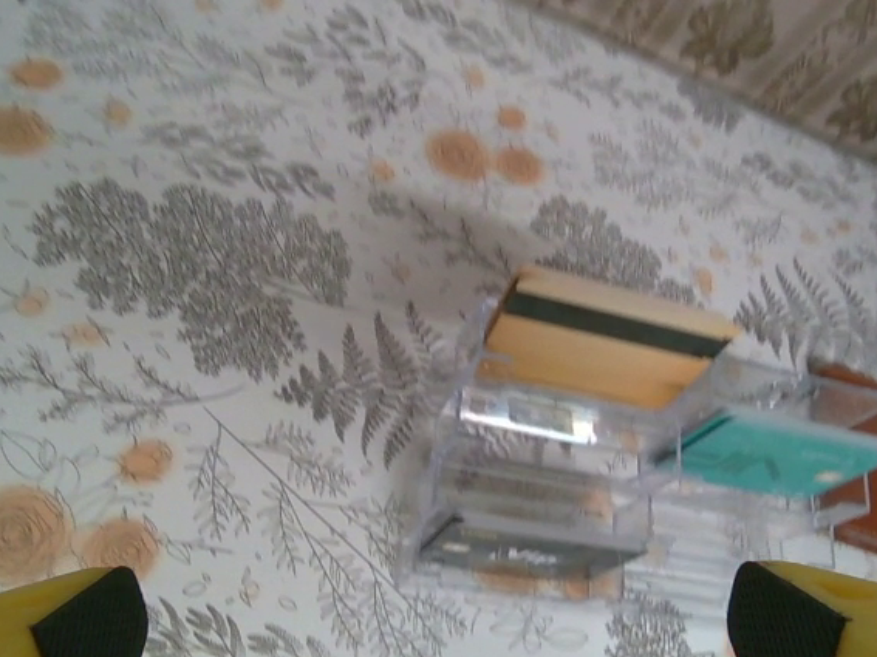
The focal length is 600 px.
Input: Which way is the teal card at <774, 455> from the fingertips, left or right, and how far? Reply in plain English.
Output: The arm's lateral step to align the jaws with the teal card at <774, 455> is 14.9 centimetres to the right.
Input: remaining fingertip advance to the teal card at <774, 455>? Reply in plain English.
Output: Projected onto the approach axis, the distance from the fingertips to the teal card at <774, 455> comes to 14.7 centimetres.
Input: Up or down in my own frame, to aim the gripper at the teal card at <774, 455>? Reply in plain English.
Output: In the end effector's frame, pointing straight at the teal card at <774, 455> requires the gripper to move down.
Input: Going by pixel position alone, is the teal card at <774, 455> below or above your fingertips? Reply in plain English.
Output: The teal card at <774, 455> appears above the fingertips in the photo.
